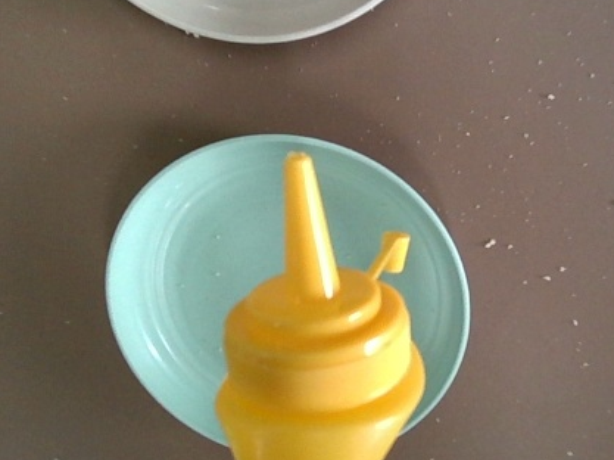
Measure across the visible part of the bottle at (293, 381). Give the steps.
Real size ≈ 3.7 cm
Endpoints: (225, 355), (404, 423)
Size in pixels = √((404 − 225)² + (423 − 355)²) = 191 px
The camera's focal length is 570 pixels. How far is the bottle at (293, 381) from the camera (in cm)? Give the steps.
Distance from the camera = focal length × real size ÷ size in pixels = 570 × 3.7 ÷ 191 = 11.0 cm
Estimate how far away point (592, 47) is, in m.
0.276
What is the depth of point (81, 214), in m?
0.323
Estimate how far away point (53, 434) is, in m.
0.386
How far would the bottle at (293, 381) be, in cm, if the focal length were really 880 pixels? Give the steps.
Distance from the camera = focal length × real size ÷ size in pixels = 880 × 3.7 ÷ 191 = 17.0 cm
